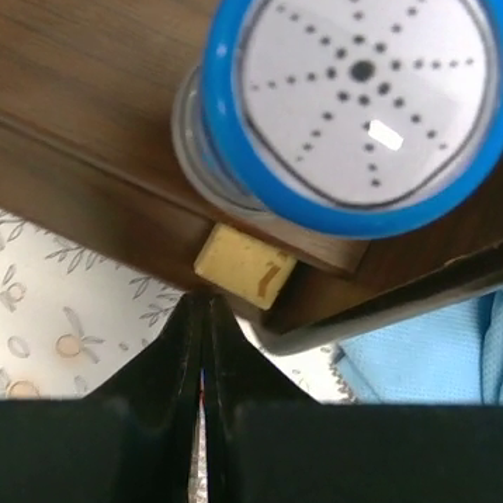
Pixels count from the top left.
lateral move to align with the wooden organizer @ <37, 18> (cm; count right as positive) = -3.1
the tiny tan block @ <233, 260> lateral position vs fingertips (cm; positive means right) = 0.8
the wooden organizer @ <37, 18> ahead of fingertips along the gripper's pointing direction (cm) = 1.6
